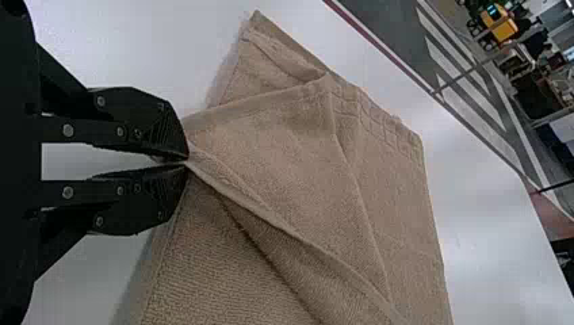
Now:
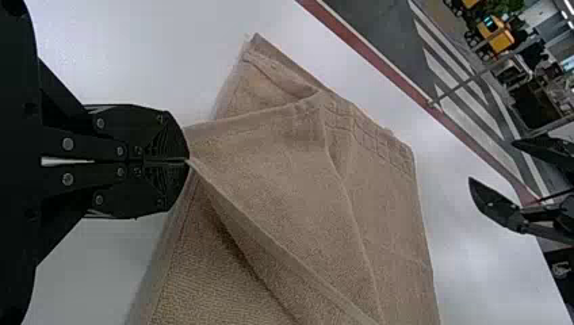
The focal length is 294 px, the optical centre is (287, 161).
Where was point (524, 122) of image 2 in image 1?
[526, 113]
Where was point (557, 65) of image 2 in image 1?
[560, 55]
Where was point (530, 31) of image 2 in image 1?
[533, 20]
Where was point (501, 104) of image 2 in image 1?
[503, 95]
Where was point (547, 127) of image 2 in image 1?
[549, 118]
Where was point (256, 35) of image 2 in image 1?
[256, 13]
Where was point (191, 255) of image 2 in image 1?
[186, 252]
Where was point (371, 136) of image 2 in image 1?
[379, 122]
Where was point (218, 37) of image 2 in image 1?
[215, 13]
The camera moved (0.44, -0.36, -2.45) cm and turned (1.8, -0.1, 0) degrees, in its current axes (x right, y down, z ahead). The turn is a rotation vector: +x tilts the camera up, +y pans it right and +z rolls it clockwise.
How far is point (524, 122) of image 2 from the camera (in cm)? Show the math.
Same point in image 1: (526, 113)
Lens distortion: small
Without the rotation = (526, 113) rotated by (-1.8, 0.1, 0) degrees = (526, 122)
Disparity in x = 526 - 524 = 2 px, too small to triangulate
Depth by eye: about 652.1 cm
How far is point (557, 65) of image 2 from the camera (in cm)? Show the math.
Same point in image 1: (560, 55)
Lens distortion: small
Without the rotation = (560, 55) rotated by (-1.8, 0.1, 0) degrees = (558, 65)
Disparity in x = 558 - 557 = 1 px, too small to triangulate
Depth by eye: about 644.4 cm
